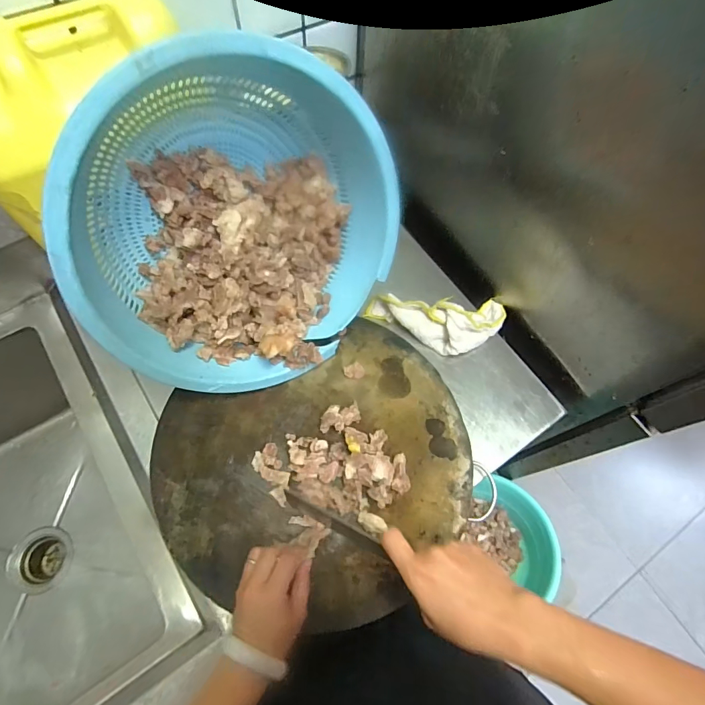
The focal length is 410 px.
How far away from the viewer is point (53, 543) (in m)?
0.813

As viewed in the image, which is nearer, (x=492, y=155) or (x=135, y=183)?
(x=135, y=183)

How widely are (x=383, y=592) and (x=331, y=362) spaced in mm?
291

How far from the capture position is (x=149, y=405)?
1.951 ft

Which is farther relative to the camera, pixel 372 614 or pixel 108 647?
pixel 108 647

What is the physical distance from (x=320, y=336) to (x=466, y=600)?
0.352 m

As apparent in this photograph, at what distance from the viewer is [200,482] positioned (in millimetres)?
510

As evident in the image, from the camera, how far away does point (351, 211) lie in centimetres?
56.9

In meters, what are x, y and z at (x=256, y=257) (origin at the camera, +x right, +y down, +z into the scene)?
(-0.125, -0.124, 0.535)

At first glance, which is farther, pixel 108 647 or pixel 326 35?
pixel 108 647

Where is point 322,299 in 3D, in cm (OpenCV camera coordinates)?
(-4.4, -7.7, 59.2)

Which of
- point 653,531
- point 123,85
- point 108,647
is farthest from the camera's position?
point 653,531

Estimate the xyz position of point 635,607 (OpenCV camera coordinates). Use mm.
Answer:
(837, 754, 1214)

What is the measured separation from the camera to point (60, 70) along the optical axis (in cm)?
44.4

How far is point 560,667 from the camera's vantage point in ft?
0.956

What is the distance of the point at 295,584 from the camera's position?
17.79 inches

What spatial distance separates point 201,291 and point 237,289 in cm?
4.6

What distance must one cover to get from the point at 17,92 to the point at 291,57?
269 millimetres

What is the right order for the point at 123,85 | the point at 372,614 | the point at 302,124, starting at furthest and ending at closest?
the point at 302,124, the point at 372,614, the point at 123,85

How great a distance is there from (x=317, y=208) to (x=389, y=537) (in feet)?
1.368

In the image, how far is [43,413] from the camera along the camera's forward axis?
3.008 feet

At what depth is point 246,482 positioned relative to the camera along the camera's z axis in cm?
51.3

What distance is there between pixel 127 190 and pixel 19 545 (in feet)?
2.370
